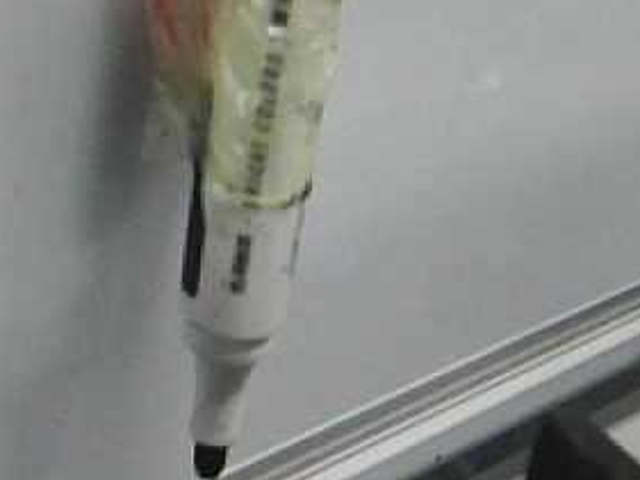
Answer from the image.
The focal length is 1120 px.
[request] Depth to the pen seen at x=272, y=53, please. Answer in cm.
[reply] 13.0 centimetres
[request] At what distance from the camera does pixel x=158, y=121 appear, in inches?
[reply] 6.0 inches
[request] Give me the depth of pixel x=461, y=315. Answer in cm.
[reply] 21.9 centimetres
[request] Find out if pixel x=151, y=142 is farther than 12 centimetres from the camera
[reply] Yes
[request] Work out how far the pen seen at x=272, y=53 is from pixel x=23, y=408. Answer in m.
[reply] 0.066 metres
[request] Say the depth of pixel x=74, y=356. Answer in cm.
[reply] 16.1 centimetres
